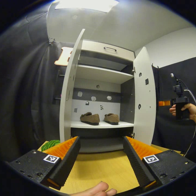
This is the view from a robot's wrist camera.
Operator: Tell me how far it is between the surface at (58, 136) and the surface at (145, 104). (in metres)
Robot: approx. 0.823 metres
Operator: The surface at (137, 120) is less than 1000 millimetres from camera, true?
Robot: yes
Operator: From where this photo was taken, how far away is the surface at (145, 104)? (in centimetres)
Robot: approx. 44.6 centimetres
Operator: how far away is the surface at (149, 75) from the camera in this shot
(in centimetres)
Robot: approx. 41.7 centimetres
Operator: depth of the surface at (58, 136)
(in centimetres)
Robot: approx. 71.6 centimetres
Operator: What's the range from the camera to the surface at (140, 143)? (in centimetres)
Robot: approx. 10.3 centimetres
